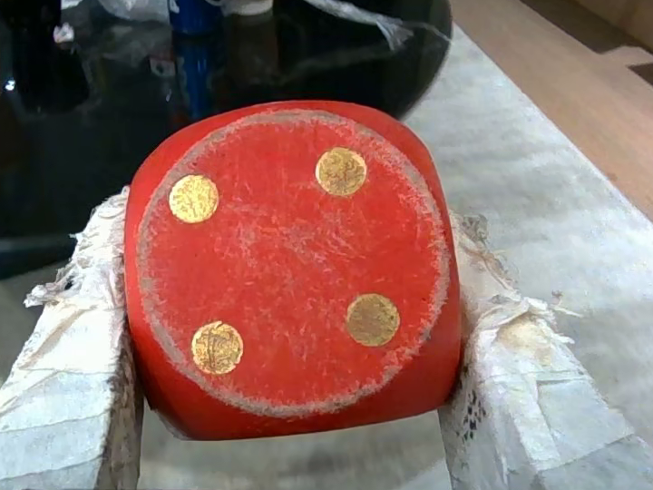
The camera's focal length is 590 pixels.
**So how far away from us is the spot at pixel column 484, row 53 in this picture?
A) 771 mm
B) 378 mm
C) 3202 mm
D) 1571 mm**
D

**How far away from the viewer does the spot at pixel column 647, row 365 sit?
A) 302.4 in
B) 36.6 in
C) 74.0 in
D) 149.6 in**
B

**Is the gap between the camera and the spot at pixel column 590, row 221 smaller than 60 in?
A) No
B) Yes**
B

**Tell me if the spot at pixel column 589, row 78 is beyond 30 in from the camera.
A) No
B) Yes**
B

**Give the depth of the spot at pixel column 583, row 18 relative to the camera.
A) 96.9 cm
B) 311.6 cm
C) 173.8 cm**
C

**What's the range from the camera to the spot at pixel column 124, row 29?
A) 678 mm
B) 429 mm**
A

